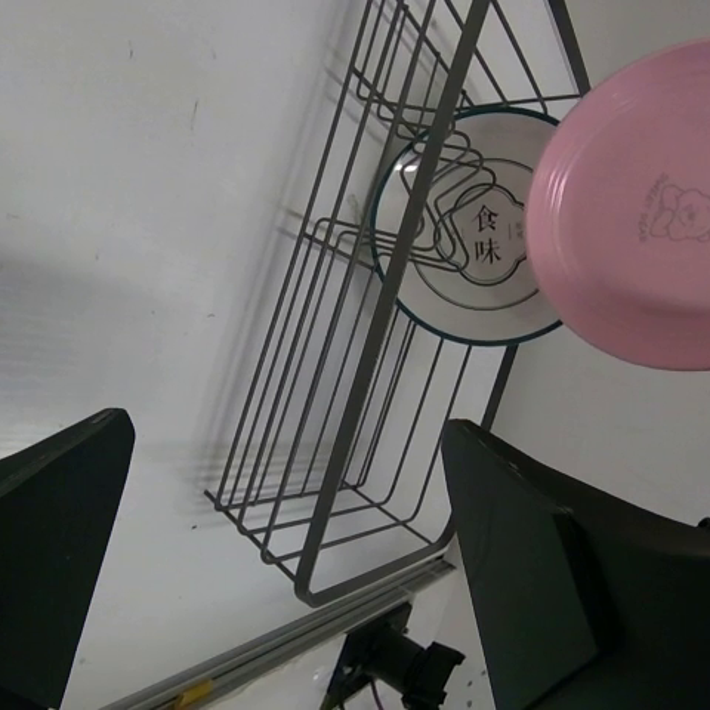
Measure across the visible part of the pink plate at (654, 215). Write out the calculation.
True size: about 19.1 cm
Opposite edges: (653, 55), (653, 366)
Apparent size = 366 - 55 = 311 px
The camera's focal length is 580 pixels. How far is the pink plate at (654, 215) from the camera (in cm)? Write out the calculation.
Distance from the camera = focal length * true size / apparent size = 580 * 19.1 / 311 = 35.6 cm
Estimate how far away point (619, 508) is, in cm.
8.7
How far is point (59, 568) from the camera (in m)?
0.110
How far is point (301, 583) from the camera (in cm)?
32.6
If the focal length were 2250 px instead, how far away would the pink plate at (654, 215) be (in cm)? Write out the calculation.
Distance from the camera = focal length * true size / apparent size = 2250 * 19.1 / 311 = 138.2 cm
